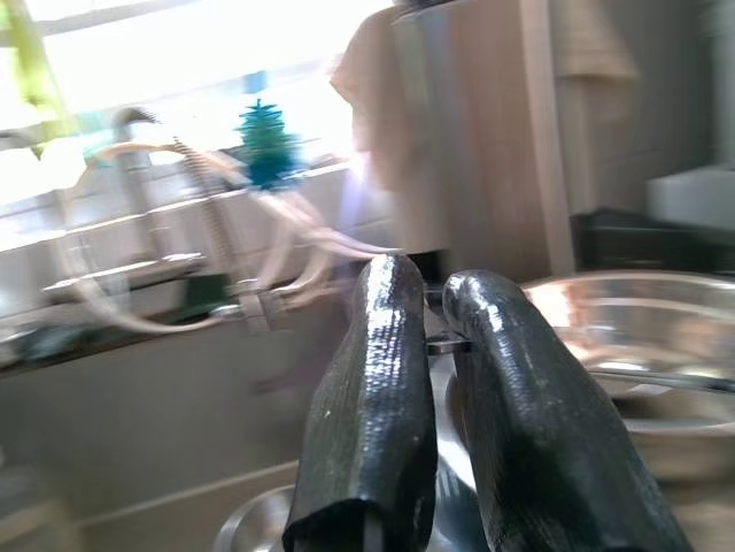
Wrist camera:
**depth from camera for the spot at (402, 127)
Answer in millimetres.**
The estimated depth of the spot at (402, 127) from the camera is 437 mm.

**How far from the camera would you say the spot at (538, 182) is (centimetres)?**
The spot at (538, 182) lies at roughly 35.2 cm from the camera.

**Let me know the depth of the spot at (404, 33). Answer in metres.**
Measured from the camera, the spot at (404, 33) is 0.421 m away.

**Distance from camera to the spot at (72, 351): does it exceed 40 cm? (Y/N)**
Y

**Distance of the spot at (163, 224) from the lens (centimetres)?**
The estimated depth of the spot at (163, 224) from the camera is 54.5 cm.

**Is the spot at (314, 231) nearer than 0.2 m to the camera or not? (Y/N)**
N

